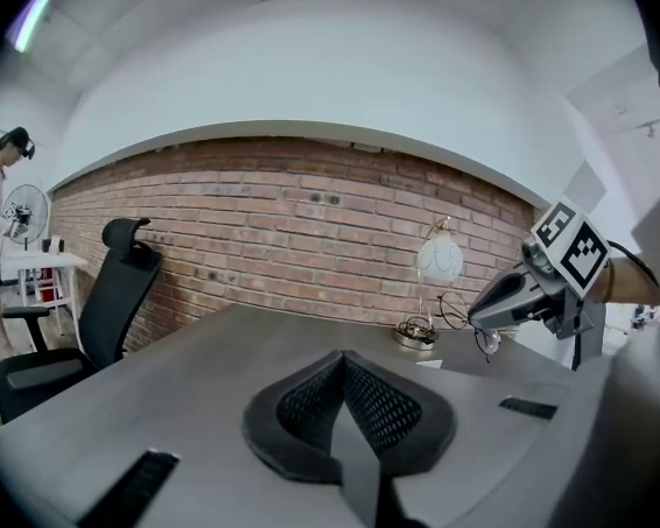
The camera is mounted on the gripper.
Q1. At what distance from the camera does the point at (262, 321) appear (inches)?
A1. Close to 21.2 in.

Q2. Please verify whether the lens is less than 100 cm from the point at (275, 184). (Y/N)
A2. Y

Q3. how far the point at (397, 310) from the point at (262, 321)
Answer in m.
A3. About 0.482 m apart.

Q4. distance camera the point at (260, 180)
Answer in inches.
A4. About 25.0 in.

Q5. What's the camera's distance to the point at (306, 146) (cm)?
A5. 61.8 cm from the camera.

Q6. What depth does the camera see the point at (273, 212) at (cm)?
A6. The depth is 63.8 cm.

